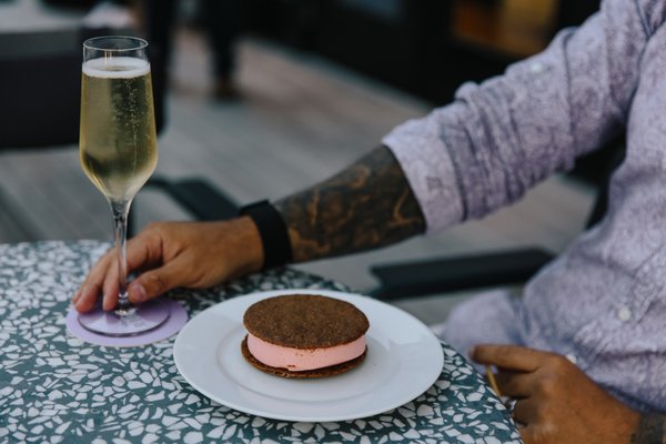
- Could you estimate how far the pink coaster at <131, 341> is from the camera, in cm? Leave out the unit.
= 101.0
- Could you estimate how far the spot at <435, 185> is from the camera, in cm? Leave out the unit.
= 123.1
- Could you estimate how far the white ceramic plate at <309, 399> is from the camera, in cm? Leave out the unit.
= 92.1
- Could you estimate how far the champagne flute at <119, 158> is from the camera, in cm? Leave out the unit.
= 99.7
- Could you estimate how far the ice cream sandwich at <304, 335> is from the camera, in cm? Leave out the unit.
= 94.4
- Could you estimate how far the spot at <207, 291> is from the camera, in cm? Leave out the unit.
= 111.0
